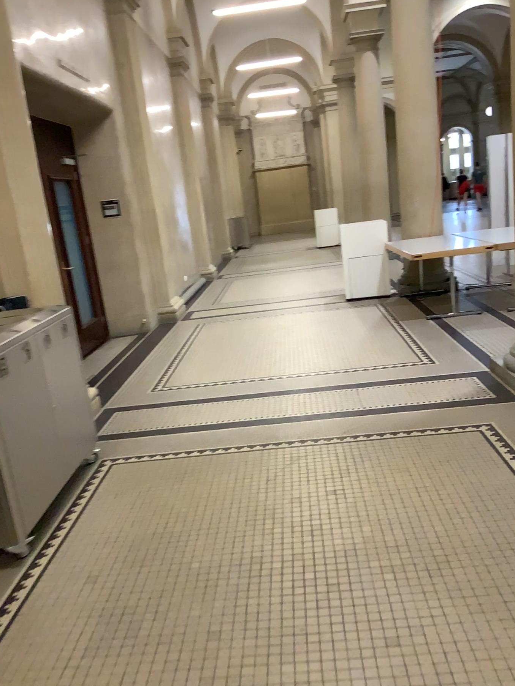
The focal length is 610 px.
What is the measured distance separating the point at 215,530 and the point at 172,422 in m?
1.58

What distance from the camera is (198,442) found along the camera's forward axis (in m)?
3.95

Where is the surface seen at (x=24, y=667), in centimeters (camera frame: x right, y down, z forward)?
(-82, 114, 214)

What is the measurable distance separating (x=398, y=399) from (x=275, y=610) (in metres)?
2.27

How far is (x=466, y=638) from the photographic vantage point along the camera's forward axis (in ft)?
6.62

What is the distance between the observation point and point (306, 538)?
107 inches

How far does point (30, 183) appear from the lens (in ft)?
13.4

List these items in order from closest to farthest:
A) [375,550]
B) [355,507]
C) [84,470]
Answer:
[375,550] < [355,507] < [84,470]

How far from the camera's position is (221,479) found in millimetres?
3398

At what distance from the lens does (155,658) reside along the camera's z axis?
6.92 feet

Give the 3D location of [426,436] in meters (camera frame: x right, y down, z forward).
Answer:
(1.00, 0.56, 3.62)

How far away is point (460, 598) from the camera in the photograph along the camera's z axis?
86.8 inches

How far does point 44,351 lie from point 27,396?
358 mm

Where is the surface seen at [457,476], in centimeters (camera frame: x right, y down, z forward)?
(101, 68, 308)

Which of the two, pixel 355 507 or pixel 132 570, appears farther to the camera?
pixel 355 507

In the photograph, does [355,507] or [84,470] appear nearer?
[355,507]

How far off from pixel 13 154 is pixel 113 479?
2212mm

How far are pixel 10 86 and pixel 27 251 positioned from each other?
1074 millimetres

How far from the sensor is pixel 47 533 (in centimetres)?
301

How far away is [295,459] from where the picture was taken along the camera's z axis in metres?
3.54

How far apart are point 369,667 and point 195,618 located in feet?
2.22

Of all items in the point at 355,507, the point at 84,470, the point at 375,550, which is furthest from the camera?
the point at 84,470
